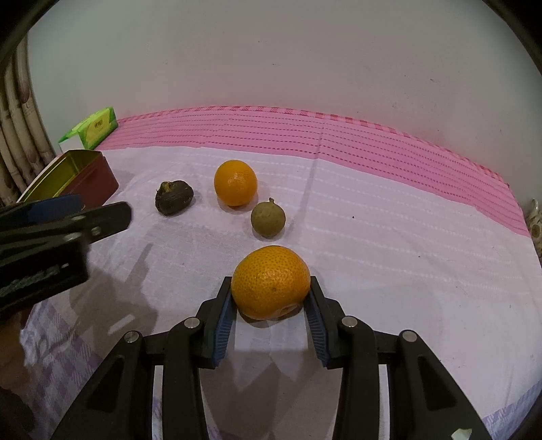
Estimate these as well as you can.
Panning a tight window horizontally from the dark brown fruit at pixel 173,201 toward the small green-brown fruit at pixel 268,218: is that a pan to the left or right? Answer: right
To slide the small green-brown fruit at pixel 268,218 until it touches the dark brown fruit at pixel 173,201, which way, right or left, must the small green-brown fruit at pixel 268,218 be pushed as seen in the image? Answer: left
